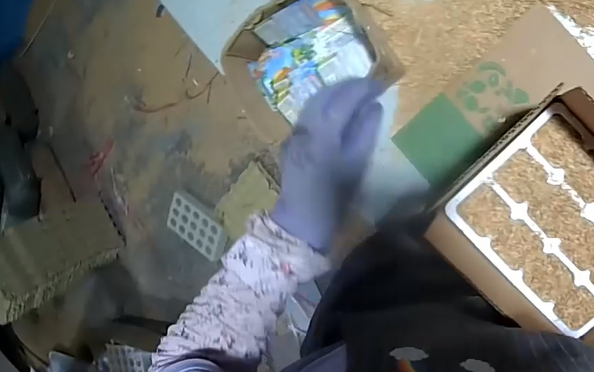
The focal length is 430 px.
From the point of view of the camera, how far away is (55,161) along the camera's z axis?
239.7cm

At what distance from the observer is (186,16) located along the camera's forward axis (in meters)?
0.733

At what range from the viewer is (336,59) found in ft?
1.711

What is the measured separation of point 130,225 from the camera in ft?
6.858

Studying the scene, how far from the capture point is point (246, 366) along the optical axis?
1.253 ft

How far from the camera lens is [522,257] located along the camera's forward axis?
435mm

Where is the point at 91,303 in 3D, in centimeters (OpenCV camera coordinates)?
(-111.7, 64.7, 200.9)

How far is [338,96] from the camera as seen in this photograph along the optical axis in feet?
1.180

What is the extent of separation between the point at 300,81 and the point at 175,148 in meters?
1.427

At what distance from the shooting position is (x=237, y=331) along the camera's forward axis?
36.8 centimetres

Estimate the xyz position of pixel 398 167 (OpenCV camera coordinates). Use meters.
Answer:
(0.143, -0.026, 0.589)

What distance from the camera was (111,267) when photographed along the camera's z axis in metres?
2.183

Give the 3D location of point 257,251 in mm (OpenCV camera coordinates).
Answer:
(-36, 57, 371)
